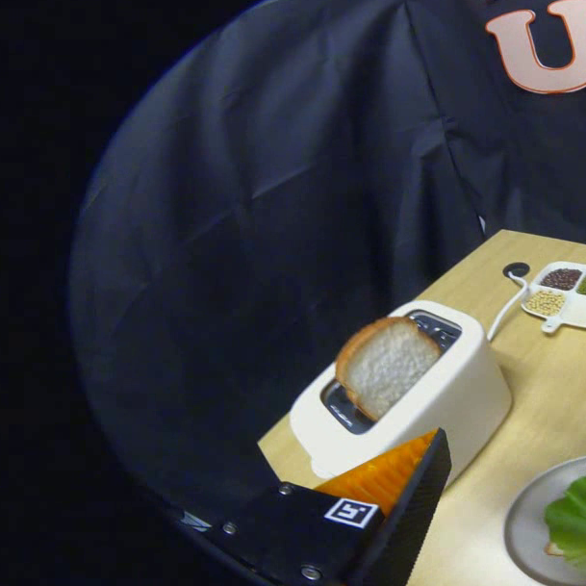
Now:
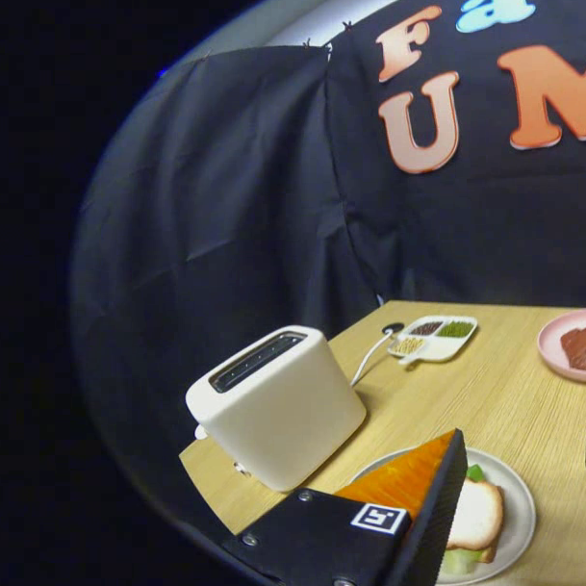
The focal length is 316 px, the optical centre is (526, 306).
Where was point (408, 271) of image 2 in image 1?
[515, 191]
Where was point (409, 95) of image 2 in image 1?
[529, 13]
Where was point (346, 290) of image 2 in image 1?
[445, 210]
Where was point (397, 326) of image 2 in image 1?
[520, 268]
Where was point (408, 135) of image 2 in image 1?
[530, 53]
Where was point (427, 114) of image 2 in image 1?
[558, 34]
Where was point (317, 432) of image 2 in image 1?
[466, 433]
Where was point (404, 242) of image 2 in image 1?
[518, 167]
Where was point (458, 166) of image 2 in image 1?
out of view
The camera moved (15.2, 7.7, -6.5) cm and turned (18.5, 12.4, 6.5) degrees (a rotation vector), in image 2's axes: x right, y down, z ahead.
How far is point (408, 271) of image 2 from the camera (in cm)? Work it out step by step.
Match in image 1: (515, 191)
Lens distortion: too large to triangulate
Depth by eye ≈ 102.6 cm
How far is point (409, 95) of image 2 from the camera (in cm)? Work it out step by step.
Match in image 1: (529, 13)
Lens distortion: too large to triangulate
Depth by eye ≈ 64.6 cm
